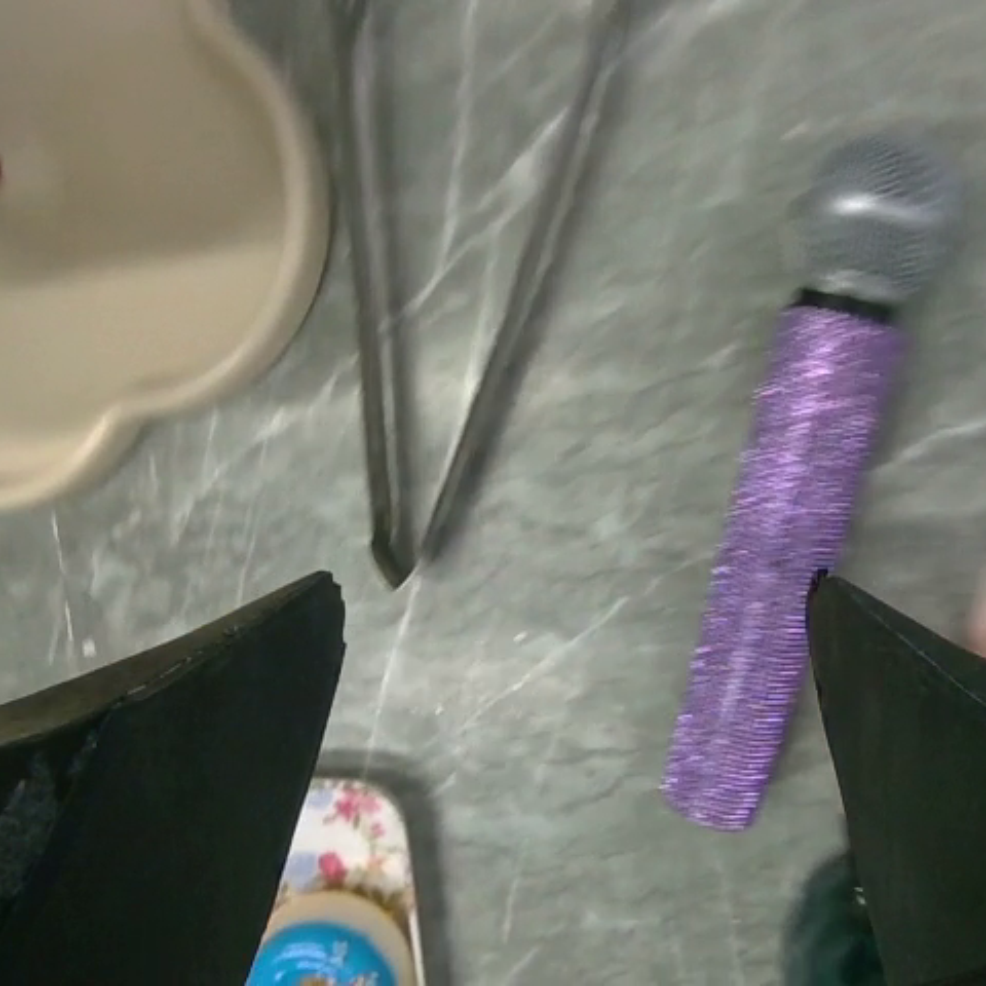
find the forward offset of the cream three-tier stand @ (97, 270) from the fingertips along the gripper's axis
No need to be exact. 20 cm
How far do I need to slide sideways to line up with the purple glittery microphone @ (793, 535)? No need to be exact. 7 cm right
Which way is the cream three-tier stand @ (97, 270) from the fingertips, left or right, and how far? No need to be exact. 21 cm left
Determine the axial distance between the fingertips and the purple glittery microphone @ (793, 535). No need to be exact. 8 cm
